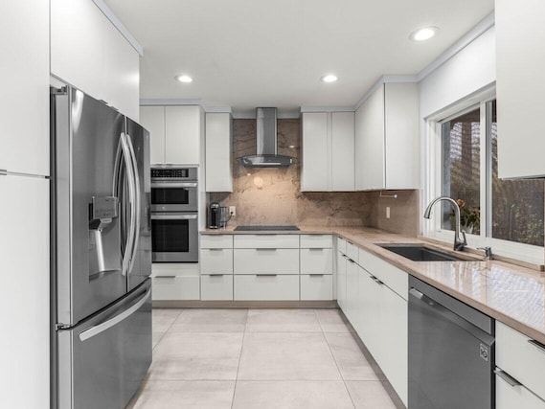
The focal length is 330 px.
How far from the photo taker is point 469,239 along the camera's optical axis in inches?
92.3

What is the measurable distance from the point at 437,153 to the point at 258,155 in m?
1.94

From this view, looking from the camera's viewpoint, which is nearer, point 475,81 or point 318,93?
point 475,81

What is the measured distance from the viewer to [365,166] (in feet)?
11.6

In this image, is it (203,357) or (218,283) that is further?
(218,283)

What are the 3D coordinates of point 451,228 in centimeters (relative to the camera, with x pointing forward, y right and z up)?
(273, 150, -20)

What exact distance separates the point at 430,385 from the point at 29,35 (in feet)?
7.25

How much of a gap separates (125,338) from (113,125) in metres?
1.17

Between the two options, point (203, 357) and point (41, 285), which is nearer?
point (41, 285)

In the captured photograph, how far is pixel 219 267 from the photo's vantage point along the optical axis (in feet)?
12.0

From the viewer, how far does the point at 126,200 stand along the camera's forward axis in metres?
1.78

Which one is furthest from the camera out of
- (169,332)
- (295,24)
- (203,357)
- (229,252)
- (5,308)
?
(229,252)

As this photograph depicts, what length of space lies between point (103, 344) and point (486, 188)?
2.48m

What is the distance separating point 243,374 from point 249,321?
1.02 meters

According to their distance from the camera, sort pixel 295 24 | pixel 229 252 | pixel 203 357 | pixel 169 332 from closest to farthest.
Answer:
pixel 295 24 → pixel 203 357 → pixel 169 332 → pixel 229 252

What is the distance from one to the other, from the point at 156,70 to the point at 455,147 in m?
2.59

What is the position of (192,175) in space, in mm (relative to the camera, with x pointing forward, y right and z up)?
(3640, -893, 319)

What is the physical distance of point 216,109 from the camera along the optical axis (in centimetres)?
394

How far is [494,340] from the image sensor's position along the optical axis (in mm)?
1044

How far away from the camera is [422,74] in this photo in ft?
9.32

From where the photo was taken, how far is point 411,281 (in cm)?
169

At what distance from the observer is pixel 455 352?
1.27 m

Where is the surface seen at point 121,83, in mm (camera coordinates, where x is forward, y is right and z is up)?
(2048, -944, 753)
